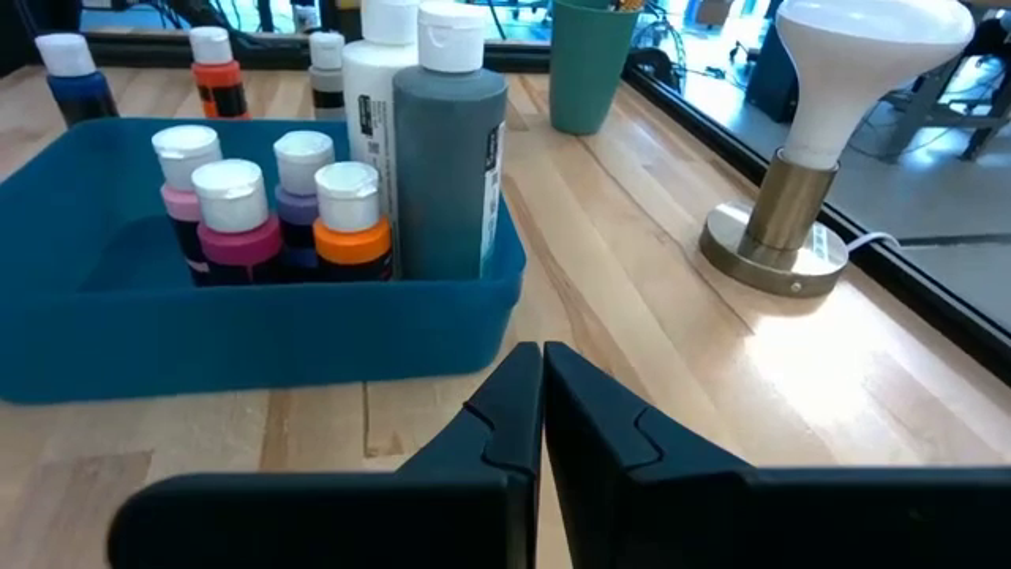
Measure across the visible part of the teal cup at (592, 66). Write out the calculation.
Actual size ≈ 7.0 cm
Edge pixels: (550, 64), (621, 69)
Apparent size = sqrt((621 - 550)^2 + (69 - 64)^2) = 71 px
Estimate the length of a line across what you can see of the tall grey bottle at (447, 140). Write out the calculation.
Actual size ≈ 4.5 cm
Edge pixels: (397, 140), (501, 140)
Apparent size = 501 - 397 = 104 px
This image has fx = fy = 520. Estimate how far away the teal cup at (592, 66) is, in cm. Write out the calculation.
Distance = focal length * actual size / apparent size = 520 * 7.0 / 71 = 51.3 cm
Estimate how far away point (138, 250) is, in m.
0.330
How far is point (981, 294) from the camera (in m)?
2.041
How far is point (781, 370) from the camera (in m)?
0.290
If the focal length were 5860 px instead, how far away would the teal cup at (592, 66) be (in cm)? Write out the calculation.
Distance = focal length * actual size / apparent size = 5860 * 7.0 / 71 = 577.7 cm
